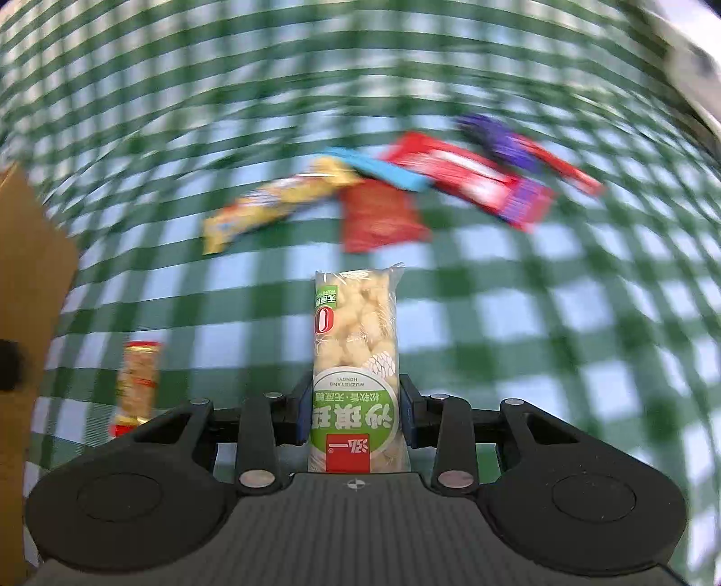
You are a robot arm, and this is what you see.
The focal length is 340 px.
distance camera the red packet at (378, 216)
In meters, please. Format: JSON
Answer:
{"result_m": 0.237}
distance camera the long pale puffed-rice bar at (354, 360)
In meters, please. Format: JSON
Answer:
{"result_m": 0.129}
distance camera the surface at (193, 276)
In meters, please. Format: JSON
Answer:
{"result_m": 0.231}
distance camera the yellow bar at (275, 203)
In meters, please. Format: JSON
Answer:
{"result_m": 0.239}
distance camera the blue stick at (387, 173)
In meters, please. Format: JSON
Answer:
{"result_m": 0.260}
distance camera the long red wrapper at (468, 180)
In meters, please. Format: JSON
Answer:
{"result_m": 0.249}
